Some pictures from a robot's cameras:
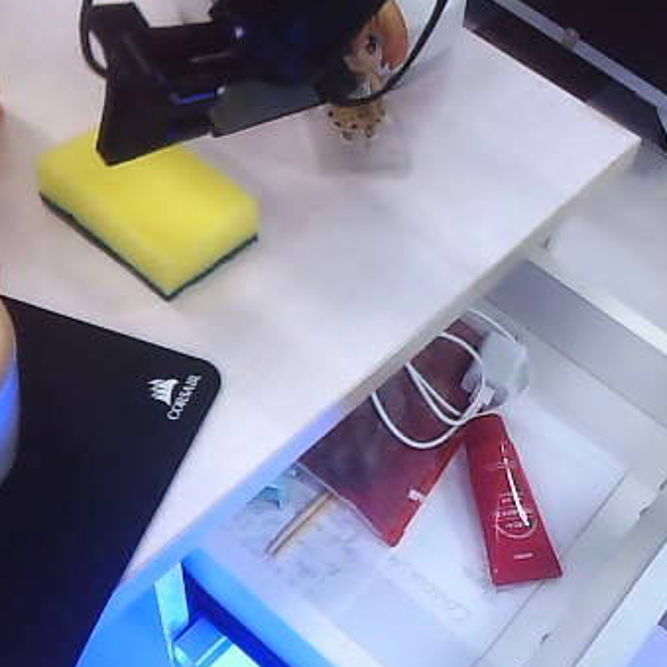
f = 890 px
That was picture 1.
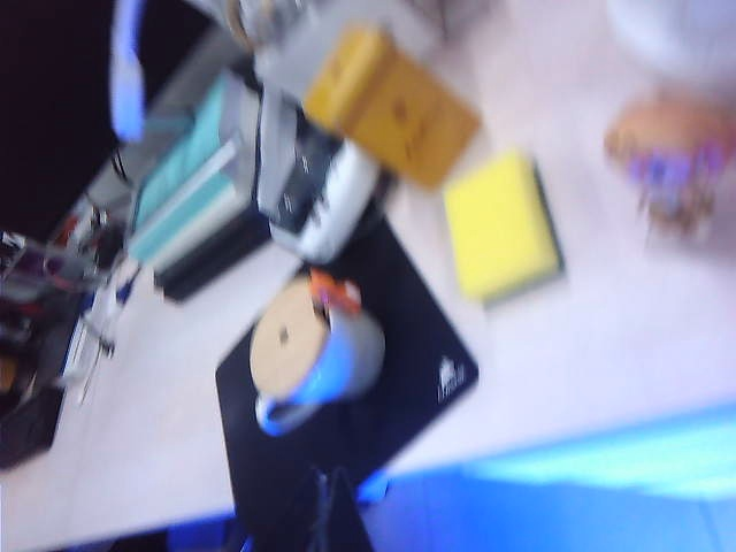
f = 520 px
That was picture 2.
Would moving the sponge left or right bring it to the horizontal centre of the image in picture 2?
Left
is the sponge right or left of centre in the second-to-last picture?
Left
